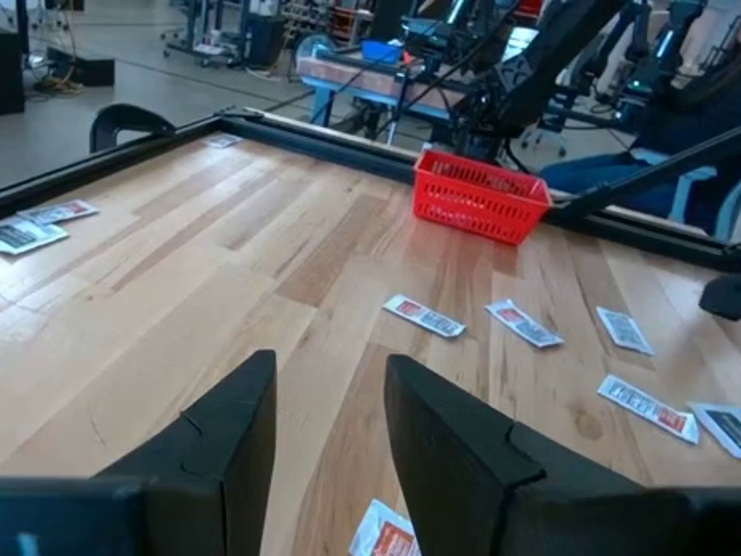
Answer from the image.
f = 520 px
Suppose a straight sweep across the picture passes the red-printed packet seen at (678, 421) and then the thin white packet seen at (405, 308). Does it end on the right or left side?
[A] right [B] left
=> B
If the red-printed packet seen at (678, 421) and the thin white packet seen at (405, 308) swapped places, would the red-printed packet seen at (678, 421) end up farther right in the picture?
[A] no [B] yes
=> A
